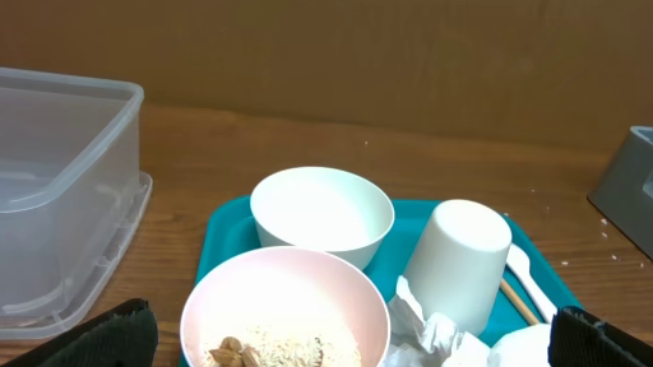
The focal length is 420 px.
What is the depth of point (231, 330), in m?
0.259
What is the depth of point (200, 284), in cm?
24.9
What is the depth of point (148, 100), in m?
0.572
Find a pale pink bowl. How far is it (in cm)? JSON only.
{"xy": [274, 275], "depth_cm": 28.4}
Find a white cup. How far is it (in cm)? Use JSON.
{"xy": [453, 272], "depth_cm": 27.8}
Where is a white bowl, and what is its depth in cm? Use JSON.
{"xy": [320, 208], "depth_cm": 38.7}
